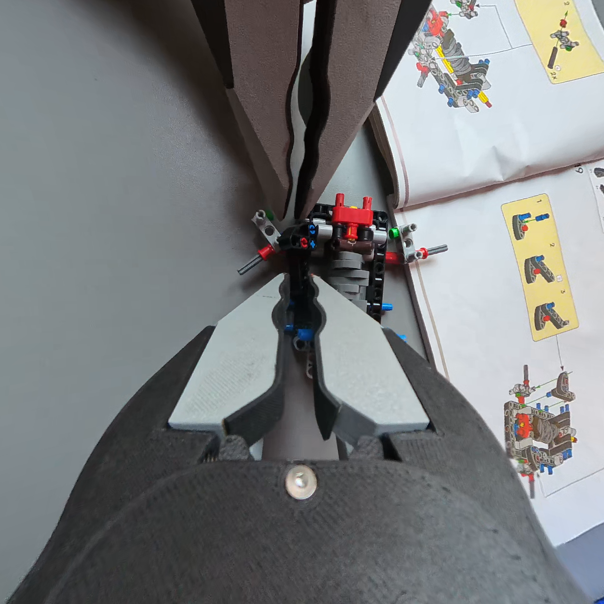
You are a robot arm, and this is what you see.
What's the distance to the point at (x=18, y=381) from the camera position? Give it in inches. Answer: 5.6 in.
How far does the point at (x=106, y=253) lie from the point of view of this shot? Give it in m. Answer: 0.150 m.
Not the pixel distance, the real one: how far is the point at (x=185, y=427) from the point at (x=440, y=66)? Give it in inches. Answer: 9.7 in.
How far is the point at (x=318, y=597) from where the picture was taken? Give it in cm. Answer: 3.7 cm.
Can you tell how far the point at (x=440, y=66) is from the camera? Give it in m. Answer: 0.173 m.
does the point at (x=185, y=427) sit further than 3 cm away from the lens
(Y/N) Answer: Y.
